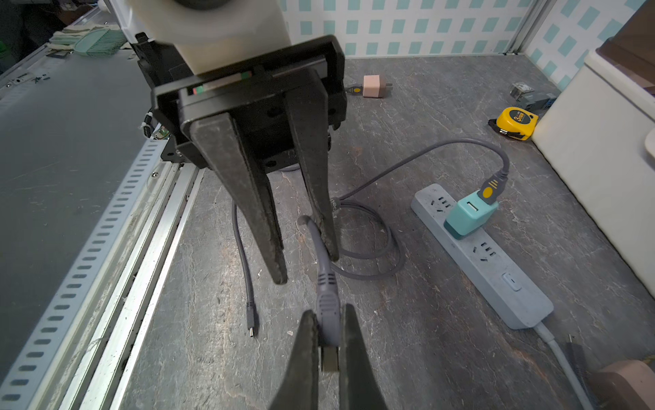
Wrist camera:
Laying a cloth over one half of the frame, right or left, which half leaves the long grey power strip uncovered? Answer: left
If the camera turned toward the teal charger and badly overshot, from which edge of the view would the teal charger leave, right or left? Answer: left
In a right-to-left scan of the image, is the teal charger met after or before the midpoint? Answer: before
